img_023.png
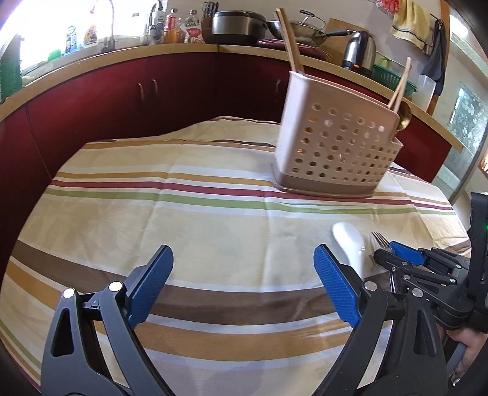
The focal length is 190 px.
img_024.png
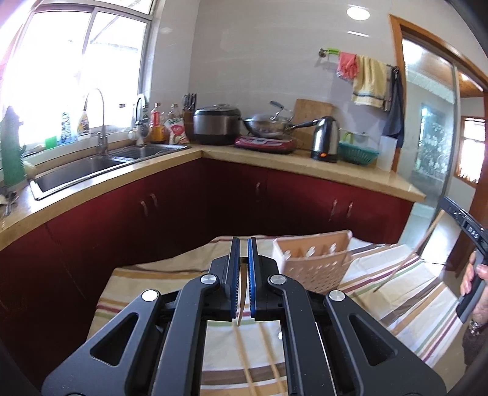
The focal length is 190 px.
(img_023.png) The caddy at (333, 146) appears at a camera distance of 19cm.
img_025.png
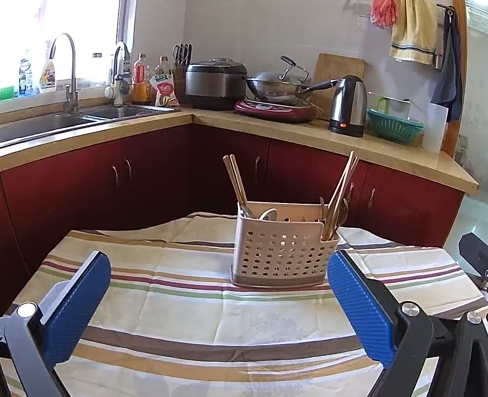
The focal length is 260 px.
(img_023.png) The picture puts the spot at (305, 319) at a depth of 13cm.
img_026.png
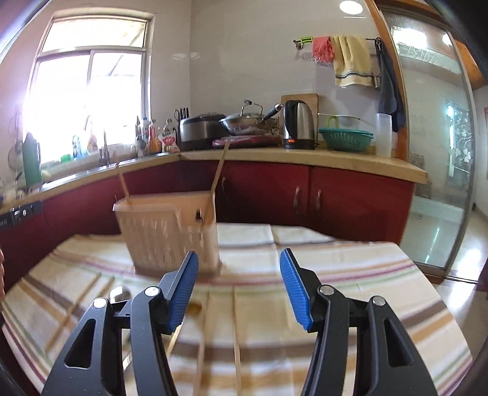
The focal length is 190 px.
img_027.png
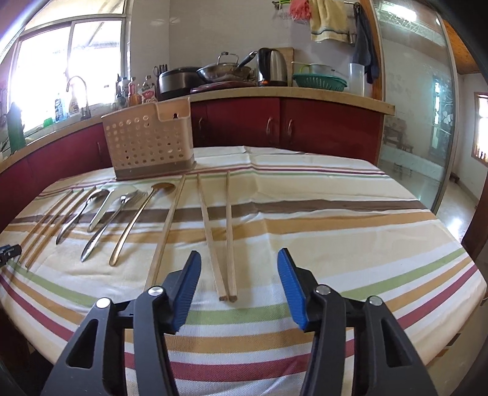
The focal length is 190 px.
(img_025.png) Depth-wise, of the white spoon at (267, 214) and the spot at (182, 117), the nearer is the white spoon at (267, 214).
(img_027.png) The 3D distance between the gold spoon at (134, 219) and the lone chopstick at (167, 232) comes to 5cm.
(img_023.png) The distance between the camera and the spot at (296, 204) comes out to 23cm.
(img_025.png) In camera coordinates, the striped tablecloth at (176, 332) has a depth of 35cm.
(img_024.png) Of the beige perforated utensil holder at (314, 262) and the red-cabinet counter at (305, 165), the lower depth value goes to the beige perforated utensil holder.
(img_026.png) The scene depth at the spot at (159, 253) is 30cm.
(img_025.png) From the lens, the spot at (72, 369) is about 24cm away.
